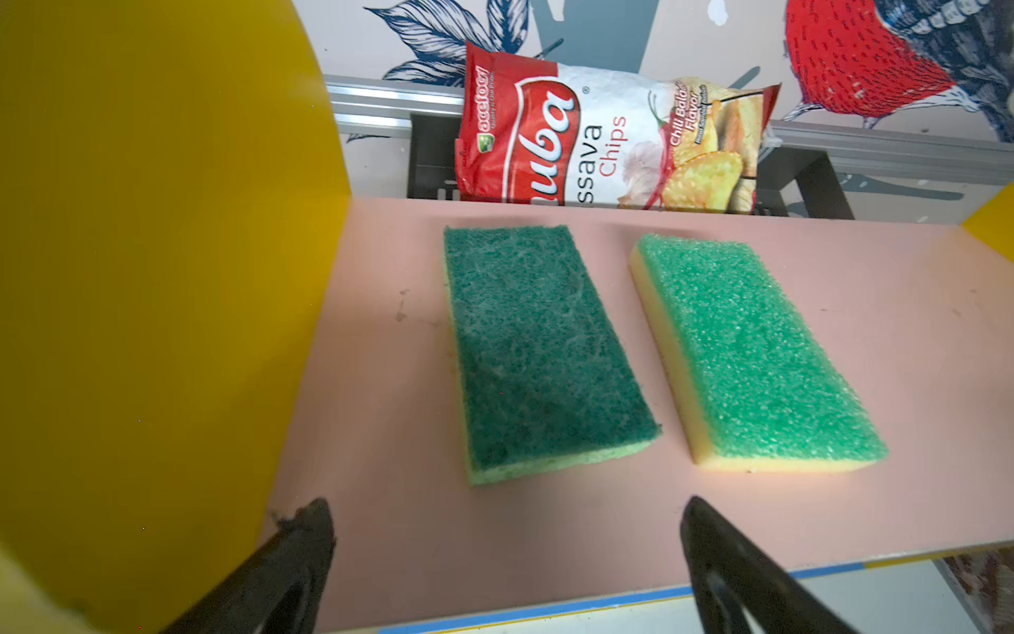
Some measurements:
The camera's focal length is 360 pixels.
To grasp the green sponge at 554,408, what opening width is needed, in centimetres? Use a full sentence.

From the image, the width of the green sponge at 554,408 is estimated at 6.9cm.

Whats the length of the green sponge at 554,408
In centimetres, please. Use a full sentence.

The object referred to as the green sponge at 554,408 is roughly 11.4cm long.

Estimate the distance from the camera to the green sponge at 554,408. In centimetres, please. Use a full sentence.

The distance between the lens and the green sponge at 554,408 is 13.3cm.

